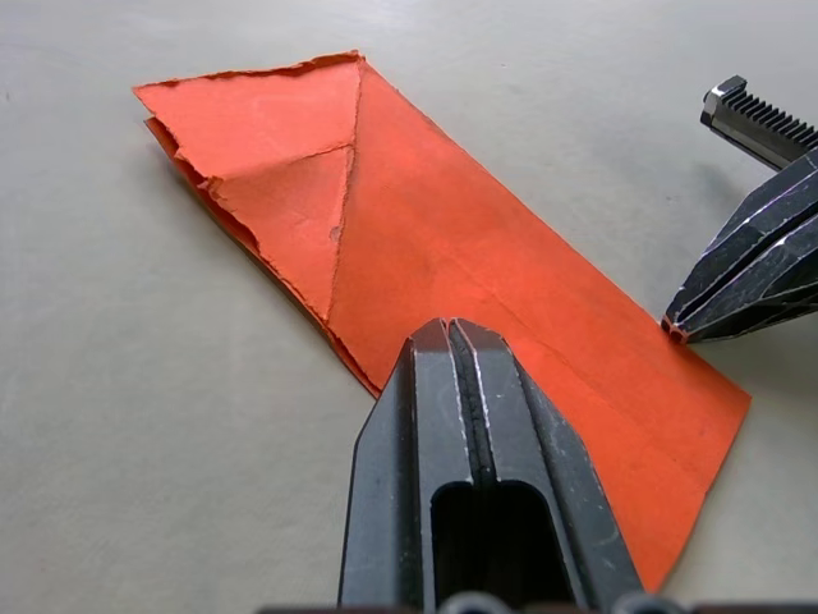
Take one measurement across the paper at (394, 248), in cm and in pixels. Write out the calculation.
Real size: about 15.2 cm
Endpoints: (200, 78), (696, 513)
Apparent size = sqrt((696 - 200)^2 + (513 - 78)^2) = 660 px
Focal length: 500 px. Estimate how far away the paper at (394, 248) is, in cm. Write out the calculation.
Distance from the camera = focal length * real size / apparent size = 500 * 15.2 / 660 = 11.5 cm
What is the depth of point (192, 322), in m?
0.099
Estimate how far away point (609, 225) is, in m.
0.144
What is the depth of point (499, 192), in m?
0.138
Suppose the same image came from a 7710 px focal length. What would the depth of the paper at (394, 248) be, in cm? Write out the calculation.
Distance from the camera = focal length * real size / apparent size = 7710 * 15.2 / 660 = 177.6 cm
